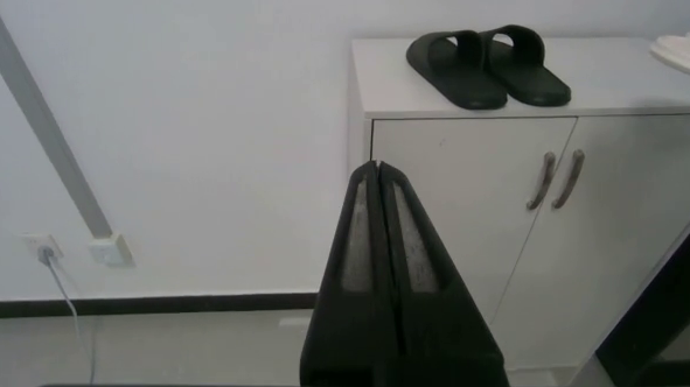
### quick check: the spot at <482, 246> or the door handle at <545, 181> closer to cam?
The door handle at <545, 181>

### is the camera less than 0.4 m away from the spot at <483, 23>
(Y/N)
N

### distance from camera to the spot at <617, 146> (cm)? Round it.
48 cm

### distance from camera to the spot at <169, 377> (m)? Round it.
0.92 m

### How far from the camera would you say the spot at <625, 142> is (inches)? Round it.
19 in

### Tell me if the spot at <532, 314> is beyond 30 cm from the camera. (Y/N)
Y

